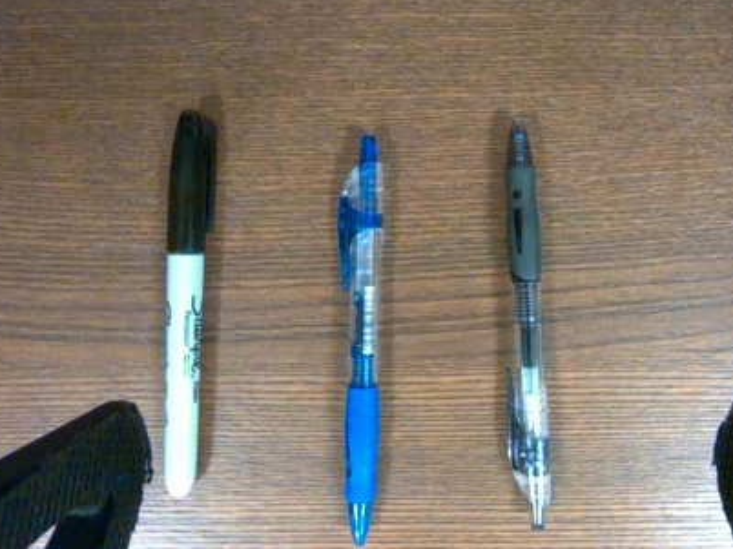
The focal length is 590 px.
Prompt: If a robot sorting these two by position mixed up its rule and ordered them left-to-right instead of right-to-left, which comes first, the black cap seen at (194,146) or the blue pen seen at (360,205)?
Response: the black cap

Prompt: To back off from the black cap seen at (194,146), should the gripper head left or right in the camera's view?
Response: right

